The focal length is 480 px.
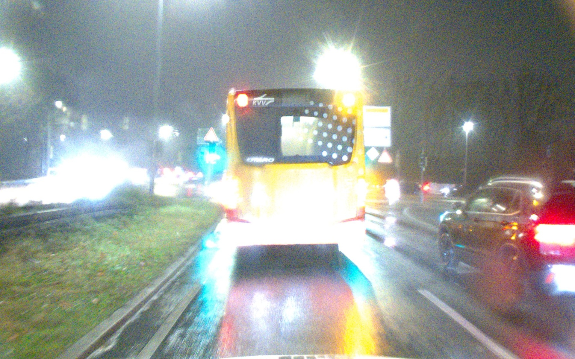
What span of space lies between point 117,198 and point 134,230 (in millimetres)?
1262

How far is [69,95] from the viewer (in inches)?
2025

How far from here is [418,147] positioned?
30.4 meters

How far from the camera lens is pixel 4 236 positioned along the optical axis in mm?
6899

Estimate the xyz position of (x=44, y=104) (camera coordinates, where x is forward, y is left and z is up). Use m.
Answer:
(48.99, 25.12, 6.95)

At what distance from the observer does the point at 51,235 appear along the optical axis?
8084 millimetres

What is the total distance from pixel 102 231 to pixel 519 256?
7796 millimetres

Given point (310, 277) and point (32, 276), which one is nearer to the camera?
point (32, 276)

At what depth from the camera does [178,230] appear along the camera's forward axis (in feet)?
40.2

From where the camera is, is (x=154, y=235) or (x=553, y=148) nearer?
(x=154, y=235)

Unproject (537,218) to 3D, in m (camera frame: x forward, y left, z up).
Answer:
(5.79, -2.93, -0.48)

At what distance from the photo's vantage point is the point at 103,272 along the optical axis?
6969mm

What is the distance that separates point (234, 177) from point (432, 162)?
25481 mm

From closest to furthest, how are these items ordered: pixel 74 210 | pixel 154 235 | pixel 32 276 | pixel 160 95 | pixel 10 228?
1. pixel 32 276
2. pixel 10 228
3. pixel 74 210
4. pixel 154 235
5. pixel 160 95

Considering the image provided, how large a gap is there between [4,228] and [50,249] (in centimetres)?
86

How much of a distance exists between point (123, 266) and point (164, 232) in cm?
383

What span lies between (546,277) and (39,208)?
297 inches

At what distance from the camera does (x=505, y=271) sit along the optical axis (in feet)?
20.8

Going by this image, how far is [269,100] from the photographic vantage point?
26.5 ft

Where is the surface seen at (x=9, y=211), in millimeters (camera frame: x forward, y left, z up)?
(6955, 4064, -486)

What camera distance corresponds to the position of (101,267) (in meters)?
7.24

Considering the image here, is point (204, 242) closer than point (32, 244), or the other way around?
point (32, 244)

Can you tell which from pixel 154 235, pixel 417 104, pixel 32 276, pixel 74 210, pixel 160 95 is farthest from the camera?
pixel 417 104
